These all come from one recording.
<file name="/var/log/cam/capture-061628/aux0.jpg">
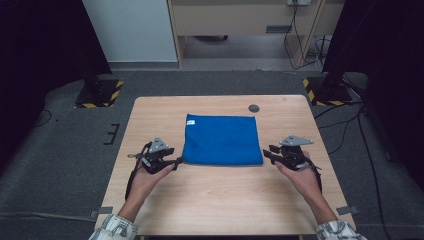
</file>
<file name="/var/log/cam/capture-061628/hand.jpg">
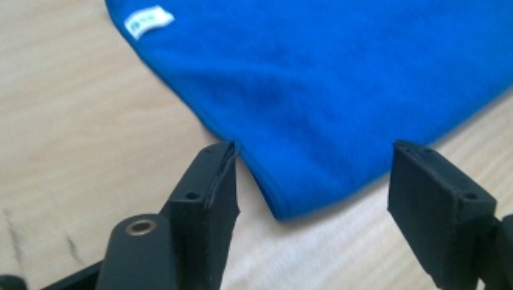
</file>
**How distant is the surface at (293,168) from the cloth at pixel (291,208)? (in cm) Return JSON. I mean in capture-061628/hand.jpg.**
{"answer_cm": 2.5}

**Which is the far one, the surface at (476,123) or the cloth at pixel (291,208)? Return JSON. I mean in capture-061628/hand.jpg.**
{"answer": "surface at (476,123)"}

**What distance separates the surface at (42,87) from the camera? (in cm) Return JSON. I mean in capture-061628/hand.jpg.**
{"answer_cm": 22.5}

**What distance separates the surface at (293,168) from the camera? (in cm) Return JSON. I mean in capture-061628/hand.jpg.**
{"answer_cm": 18.7}

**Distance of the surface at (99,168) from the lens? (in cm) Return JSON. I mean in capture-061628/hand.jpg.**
{"answer_cm": 19.0}

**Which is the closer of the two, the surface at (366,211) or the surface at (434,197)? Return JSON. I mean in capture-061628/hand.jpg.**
{"answer": "surface at (434,197)"}

